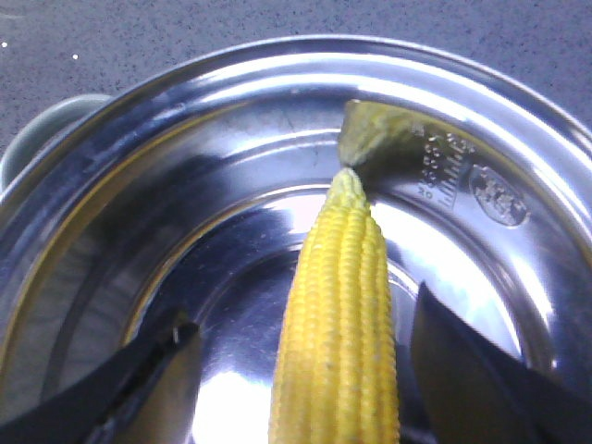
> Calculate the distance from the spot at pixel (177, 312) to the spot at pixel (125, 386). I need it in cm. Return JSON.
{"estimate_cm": 3.1}
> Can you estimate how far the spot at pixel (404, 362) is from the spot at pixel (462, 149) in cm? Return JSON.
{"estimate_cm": 9.8}
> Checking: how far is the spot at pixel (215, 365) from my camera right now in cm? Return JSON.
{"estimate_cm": 22.6}
